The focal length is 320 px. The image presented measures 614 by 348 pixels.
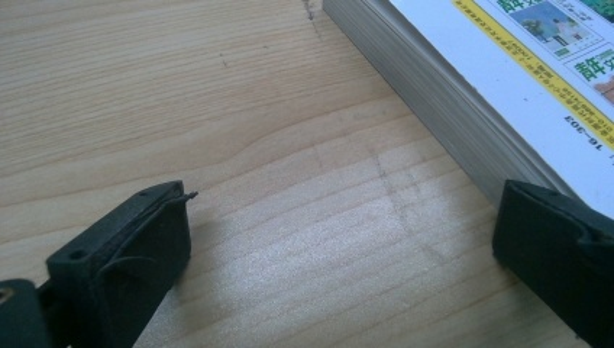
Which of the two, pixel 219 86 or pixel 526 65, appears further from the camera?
pixel 219 86

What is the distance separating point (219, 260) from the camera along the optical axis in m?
0.097

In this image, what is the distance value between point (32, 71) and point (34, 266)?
85mm

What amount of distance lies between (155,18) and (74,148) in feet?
0.234

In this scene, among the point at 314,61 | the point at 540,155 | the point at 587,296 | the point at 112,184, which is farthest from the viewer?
the point at 314,61

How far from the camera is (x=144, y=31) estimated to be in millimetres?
141

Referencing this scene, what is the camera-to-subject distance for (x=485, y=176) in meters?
0.100

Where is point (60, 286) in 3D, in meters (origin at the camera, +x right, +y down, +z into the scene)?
(-0.042, 0.019, 0.053)

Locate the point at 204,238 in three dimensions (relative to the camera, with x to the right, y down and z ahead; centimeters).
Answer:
(-3.3, 2.0, 10.0)

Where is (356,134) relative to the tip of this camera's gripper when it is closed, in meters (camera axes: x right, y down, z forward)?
(0.009, -0.022, 0.002)

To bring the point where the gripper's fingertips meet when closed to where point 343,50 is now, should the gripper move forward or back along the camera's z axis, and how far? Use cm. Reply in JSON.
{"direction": "forward", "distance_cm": 2.0}

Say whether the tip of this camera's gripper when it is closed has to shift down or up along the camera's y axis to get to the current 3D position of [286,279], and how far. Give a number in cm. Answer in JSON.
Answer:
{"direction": "down", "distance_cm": 2.4}

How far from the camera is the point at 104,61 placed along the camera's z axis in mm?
133

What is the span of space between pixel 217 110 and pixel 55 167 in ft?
0.199

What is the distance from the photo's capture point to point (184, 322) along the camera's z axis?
0.089 metres

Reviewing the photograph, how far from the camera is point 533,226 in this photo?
0.232ft

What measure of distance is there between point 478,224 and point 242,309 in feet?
0.254

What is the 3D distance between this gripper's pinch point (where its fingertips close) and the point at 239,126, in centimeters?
4.3

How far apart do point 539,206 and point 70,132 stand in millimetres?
151

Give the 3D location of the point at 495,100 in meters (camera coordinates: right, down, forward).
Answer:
(0.058, -0.023, 0.096)

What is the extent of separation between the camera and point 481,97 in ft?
0.304

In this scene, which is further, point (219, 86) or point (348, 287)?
point (219, 86)

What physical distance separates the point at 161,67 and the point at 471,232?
0.438 ft

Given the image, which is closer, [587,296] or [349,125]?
[587,296]

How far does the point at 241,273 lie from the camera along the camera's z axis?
3.74 inches

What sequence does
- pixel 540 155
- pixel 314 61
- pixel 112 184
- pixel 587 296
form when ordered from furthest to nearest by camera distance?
pixel 314 61, pixel 112 184, pixel 540 155, pixel 587 296

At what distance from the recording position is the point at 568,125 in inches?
3.57
